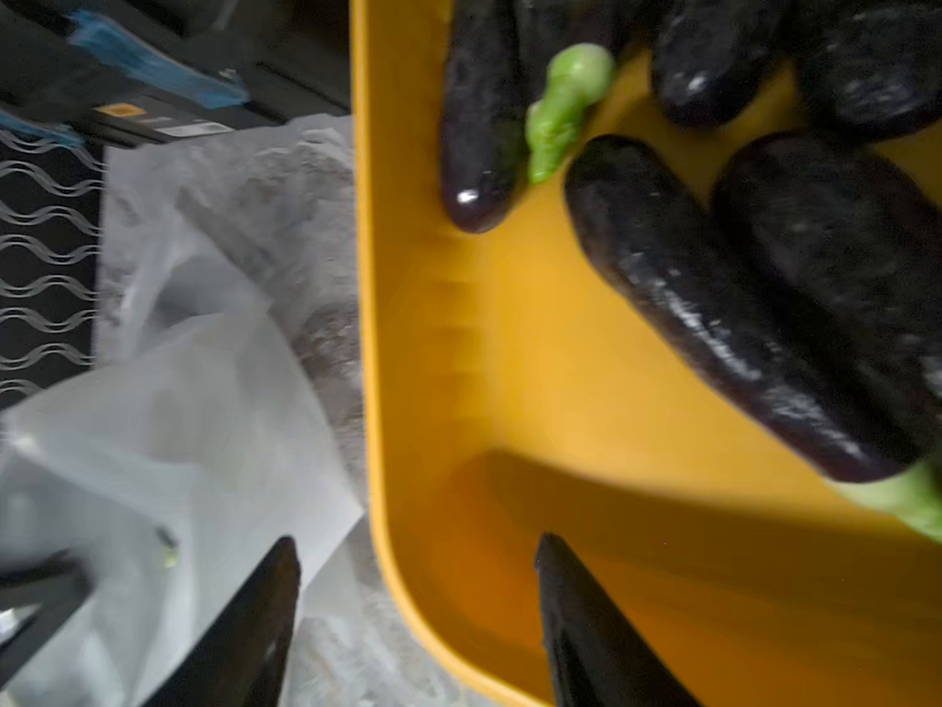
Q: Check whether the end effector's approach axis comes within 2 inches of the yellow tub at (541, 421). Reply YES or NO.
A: NO
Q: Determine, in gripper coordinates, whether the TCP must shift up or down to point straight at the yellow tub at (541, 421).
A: down
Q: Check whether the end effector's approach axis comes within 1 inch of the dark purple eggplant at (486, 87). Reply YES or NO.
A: NO
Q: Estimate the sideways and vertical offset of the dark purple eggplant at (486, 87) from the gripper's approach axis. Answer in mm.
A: right by 26 millimetres; up by 86 millimetres
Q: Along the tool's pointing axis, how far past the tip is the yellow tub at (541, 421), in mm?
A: 107 millimetres
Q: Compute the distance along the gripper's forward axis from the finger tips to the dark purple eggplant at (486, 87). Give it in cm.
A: 15.0 centimetres
